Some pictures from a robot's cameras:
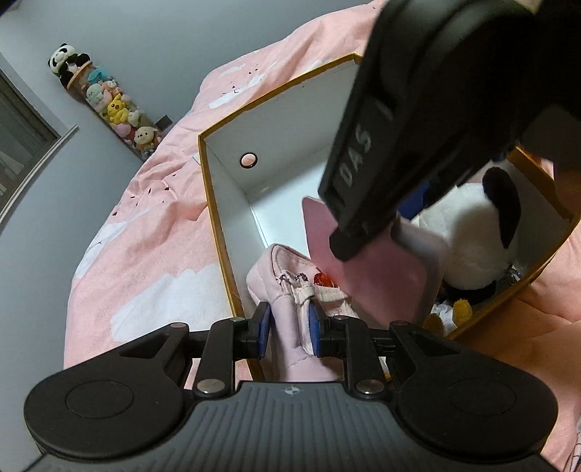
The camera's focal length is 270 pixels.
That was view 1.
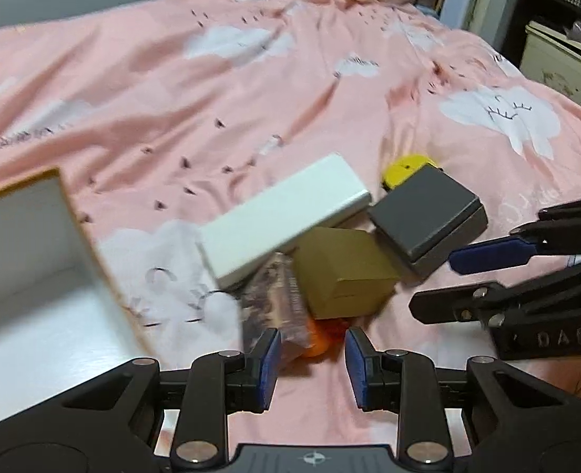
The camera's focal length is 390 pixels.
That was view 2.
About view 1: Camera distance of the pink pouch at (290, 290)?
About 14.5 cm from the camera.

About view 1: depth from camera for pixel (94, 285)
Around 25.7 cm.

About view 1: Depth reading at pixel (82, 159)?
I'd estimate 123.3 cm.

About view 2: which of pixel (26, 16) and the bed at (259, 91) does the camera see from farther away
Pixel (26, 16), I'd say.

